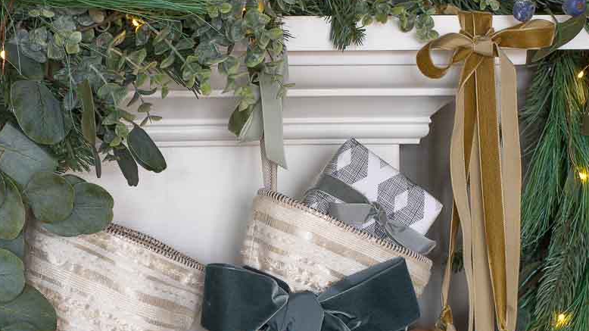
Prompt: Would the stocking cuff @ <305, 269> be more than 2400mm from the camera in this shot?
Options: No | Yes
Response: No

Prompt: Tell me how far it is between the gray patterned gift wrap @ <375, 194> and the gold velvet bow @ <486, 181>.
Options: 22mm | 44mm | 179mm | 88mm
Response: 88mm

Prompt: Let me know the depth of the gold velvet bow @ <486, 181>.
Options: 2145mm | 4058mm | 1133mm | 599mm
Response: 1133mm

Prompt: Which is the more distant of the surface at <10, 25> and the surface at <210, 201>?
Options: the surface at <10, 25> | the surface at <210, 201>
Response: the surface at <210, 201>

Prompt: How far from the surface at <543, 194> is the stocking cuff @ <305, 269>?
Options: 351mm | 768mm | 238mm | 520mm
Response: 238mm

Prompt: How far back from the lens is the surface at <543, 194>?
Options: 1953mm | 1199mm | 736mm | 3183mm
Response: 1199mm

